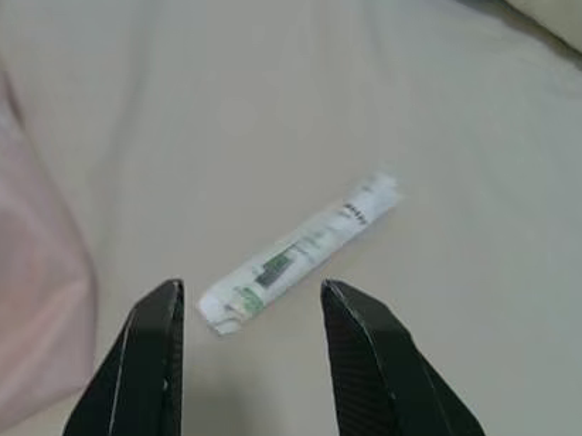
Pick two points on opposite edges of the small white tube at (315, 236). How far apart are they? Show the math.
Actual span ≈ 14.9 cm
Edges: (207, 322), (392, 177)
Span in pixels = sqrt((392 - 207)^2 + (322 - 177)^2) = 235 px
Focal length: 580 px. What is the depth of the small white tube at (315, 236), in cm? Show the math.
Depth = focal length * actual span / span in pixels = 580 * 14.9 / 235 = 36.8 cm
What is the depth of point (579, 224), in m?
0.358
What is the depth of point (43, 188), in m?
0.318
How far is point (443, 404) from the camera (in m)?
0.077
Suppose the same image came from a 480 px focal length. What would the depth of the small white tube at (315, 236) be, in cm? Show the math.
Depth = focal length * actual span / span in pixels = 480 * 14.9 / 235 = 30.4 cm
